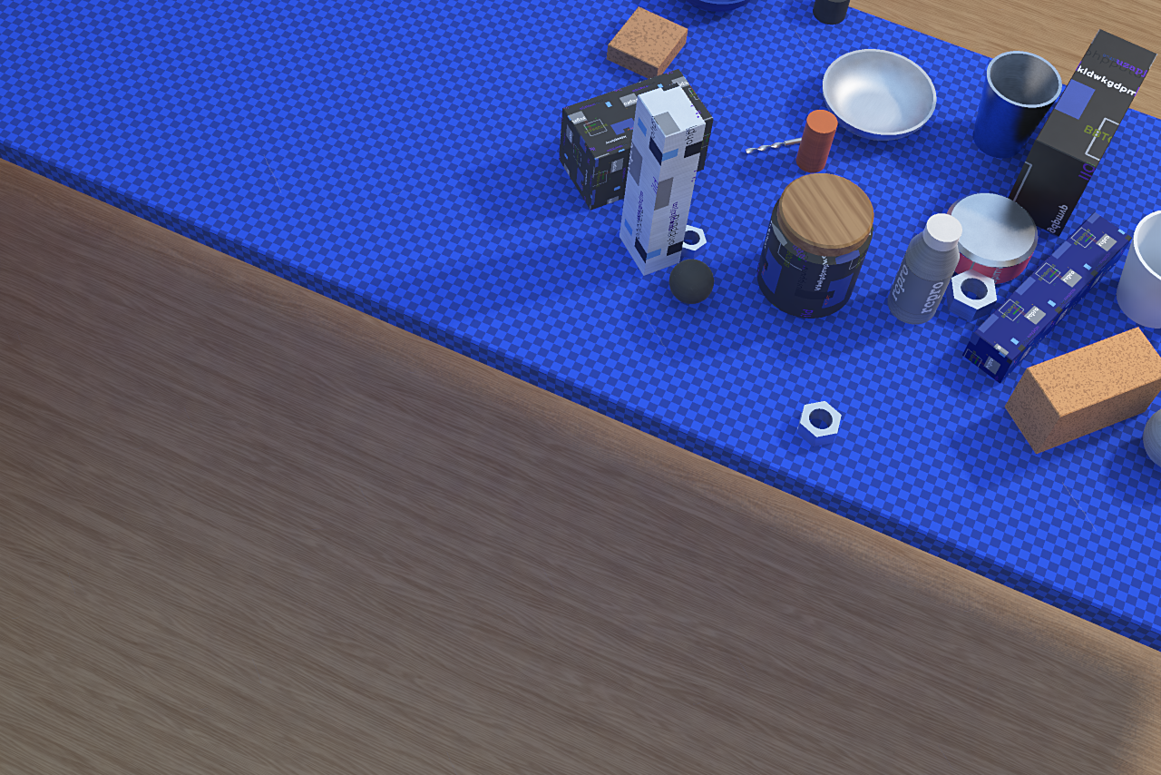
Prompt: How far into the scene is the nut at pixel <823, 415>, counting from the camera?
Response: about 1.28 m

Prompt: how far between the bottle at pixel <926, 270> and the nut at pixel <823, 415>
Response: about 0.15 m

Prompt: distance from camera to the cup at pixel <1007, 117>?
Response: about 1.40 m

Prompt: What's the camera's distance to the bottle at pixel <926, 270>?
Response: about 1.28 m

